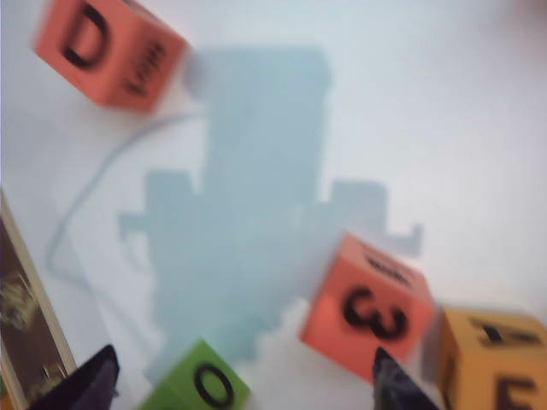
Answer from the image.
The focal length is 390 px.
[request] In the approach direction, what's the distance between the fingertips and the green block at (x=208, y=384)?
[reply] ~9.7 cm
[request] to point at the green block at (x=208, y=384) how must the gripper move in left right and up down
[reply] 3.8 cm left; 14.1 cm down
